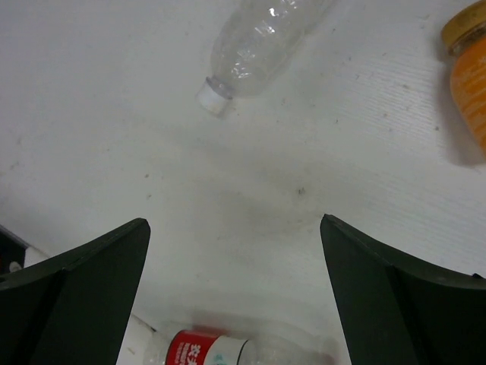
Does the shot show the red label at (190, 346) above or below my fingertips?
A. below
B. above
A
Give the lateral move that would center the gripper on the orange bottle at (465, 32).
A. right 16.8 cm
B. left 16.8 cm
A
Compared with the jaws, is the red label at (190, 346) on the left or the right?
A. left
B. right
A
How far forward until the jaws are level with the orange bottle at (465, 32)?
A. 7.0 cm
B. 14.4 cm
B
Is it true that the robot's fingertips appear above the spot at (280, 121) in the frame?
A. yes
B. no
B
